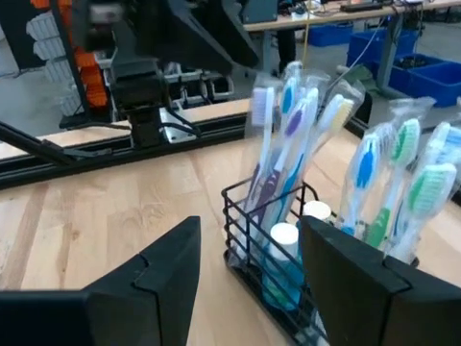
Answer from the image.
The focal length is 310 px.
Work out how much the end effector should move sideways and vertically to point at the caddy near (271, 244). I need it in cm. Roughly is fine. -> 3 to the right, then 8 down
